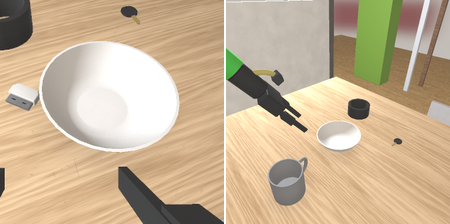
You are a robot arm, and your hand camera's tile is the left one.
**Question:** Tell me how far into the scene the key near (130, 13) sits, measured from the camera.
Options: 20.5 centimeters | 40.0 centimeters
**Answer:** 40.0 centimeters

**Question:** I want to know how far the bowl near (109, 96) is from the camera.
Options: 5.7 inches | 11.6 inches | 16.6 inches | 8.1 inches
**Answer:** 11.6 inches

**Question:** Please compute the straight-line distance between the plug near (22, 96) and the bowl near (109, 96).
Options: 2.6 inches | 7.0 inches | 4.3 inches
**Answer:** 4.3 inches

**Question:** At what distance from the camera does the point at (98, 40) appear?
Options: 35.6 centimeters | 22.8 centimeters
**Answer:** 35.6 centimeters

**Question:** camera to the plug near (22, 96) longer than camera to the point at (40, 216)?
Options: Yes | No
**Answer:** Yes

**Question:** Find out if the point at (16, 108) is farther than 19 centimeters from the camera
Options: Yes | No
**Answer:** Yes

